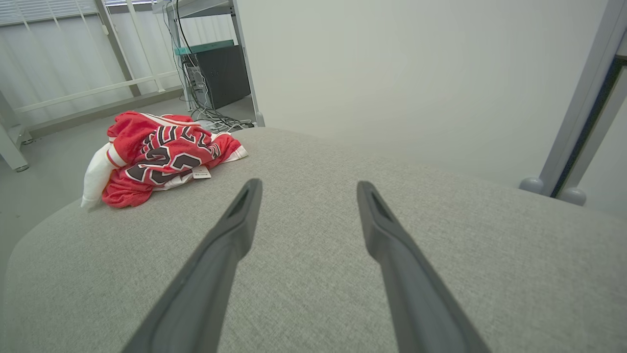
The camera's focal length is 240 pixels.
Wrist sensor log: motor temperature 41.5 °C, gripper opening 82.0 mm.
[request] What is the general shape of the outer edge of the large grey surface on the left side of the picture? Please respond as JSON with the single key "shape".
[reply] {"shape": "curved"}
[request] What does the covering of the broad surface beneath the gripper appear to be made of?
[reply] Grey woven fabric
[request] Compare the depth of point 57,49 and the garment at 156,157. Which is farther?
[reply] Point 57,49.
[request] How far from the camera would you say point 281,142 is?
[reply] Roughly 48 cm.
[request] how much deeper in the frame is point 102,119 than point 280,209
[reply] Roughly 157 cm.
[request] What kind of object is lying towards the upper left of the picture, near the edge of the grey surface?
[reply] A red garment with lettering
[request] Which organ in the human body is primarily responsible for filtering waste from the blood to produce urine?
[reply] The kidneys filter waste from the blood to produce urine.
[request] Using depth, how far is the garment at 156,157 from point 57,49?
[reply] Roughly 217 cm.
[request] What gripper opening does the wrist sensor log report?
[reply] The reported gripper opening is 82.0 mm.
